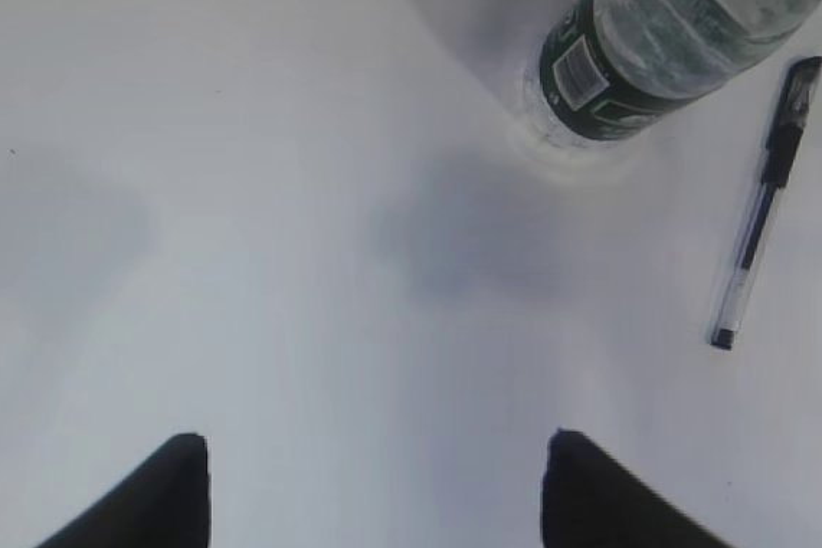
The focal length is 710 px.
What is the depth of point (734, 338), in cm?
33.4
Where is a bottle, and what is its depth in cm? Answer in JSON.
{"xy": [647, 43], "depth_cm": 23.2}
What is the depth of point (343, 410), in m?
0.310
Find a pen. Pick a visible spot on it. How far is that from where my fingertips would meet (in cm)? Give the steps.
Where the fingertips would meet: pixel (377, 483), depth: about 12.0 cm
Pen: pixel (788, 127), depth: about 34.0 cm
Forward = object depth - fingertip depth = 34.0 - 12.0 = 22.0 cm
Right of the fingertips: about 19.9 cm
Down from the fingertips: about -11.3 cm
Straight-line distance = sqrt(forward^2 + right^2 + down^2) = sqrt(22.0^2 + 19.9^2 + (-11.3)^2) = 31.7 cm
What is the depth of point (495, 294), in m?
0.322
